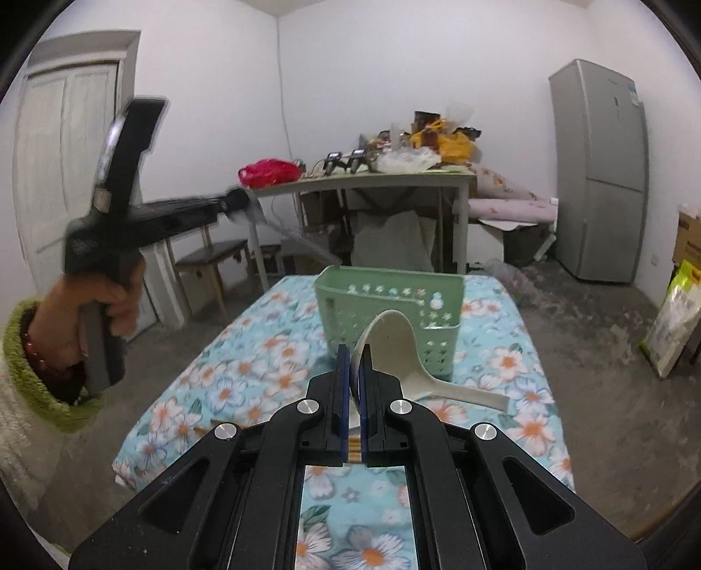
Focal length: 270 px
Prompt: Would the floral-covered table located at (x=263, y=364) be more than 7 in from the camera in this shot?
Response: yep

